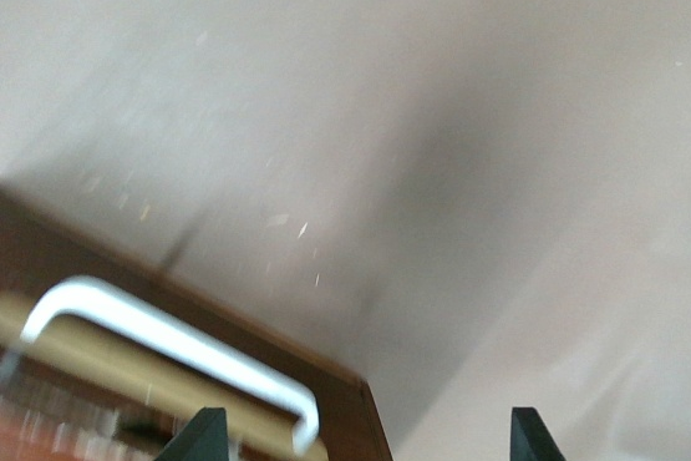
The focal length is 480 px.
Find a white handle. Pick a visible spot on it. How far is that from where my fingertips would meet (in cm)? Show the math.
Where the fingertips would meet: pixel (372, 426), depth ≈ 16.4 cm
White handle: pixel (174, 344), depth ≈ 26.0 cm
Ahead = object depth - fingertip depth = 26.0 - 16.4 = 9.6 cm
Right of the fingertips ≈ -11.3 cm
Down from the fingertips ≈ -0.8 cm
Total distance = √(ahead² + right² + down²) = √(9.6² + (-11.3)² + (-0.8)²) = 14.8 cm
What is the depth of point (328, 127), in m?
0.40
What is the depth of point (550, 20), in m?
0.42
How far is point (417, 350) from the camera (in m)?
0.48
